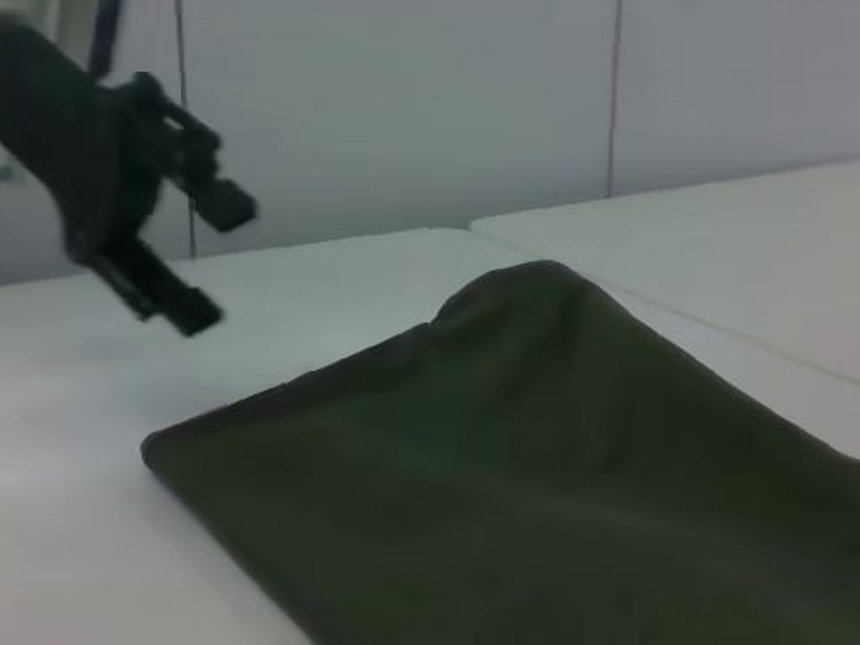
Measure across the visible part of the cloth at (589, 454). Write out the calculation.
Real size ≈ 30.3 cm
Endpoints: (144, 454), (839, 454)
Size in the image = 839 − 144 = 695 px
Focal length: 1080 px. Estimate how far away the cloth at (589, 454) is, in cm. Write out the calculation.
Distance = focal length × real size / size in the image = 1080 × 30.3 / 695 = 47.1 cm
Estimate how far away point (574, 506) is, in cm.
43.2
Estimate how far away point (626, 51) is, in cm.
100.1
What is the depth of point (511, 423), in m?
0.496
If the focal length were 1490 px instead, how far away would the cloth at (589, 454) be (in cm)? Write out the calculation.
Distance = focal length × real size / size in the image = 1490 × 30.3 / 695 = 65.0 cm
